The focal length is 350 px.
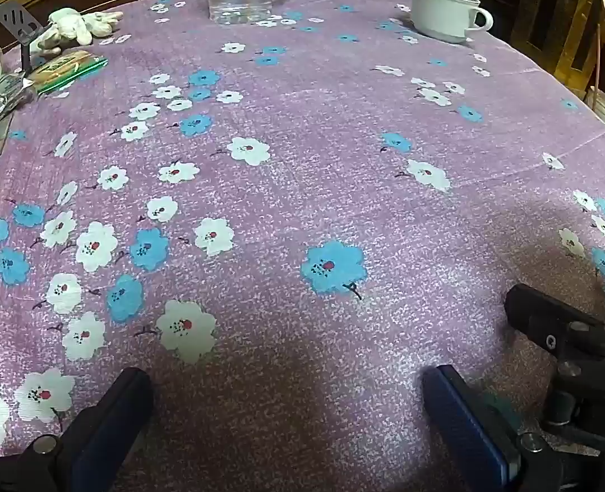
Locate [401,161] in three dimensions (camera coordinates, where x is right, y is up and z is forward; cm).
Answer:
(5.6, 4.9, 18.7)

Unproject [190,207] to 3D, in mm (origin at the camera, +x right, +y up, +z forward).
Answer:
(-54, 19, 160)

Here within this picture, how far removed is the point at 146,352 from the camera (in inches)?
4.50

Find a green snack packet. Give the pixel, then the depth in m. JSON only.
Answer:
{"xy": [67, 68], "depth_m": 0.269}

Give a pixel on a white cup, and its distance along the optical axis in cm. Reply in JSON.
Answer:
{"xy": [445, 12], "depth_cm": 31.3}

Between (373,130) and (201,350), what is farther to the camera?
(373,130)

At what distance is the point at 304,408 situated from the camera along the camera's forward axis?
0.11 m

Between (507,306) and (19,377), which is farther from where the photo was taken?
(507,306)

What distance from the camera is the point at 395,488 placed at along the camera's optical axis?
0.09 meters

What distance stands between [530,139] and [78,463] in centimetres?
31.2

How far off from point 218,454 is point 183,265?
0.254 feet

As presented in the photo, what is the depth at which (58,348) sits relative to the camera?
105 millimetres

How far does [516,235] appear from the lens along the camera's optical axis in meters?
0.16

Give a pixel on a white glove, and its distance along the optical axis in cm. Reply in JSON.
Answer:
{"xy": [81, 26], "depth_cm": 33.8}

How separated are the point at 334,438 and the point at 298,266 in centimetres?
6.9

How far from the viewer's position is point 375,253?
0.15 meters

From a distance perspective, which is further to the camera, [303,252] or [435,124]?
[435,124]

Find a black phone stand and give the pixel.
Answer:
[19, 20]

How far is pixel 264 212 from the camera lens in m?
0.16

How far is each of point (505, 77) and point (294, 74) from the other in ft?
0.77

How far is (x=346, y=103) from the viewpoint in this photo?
22.4cm
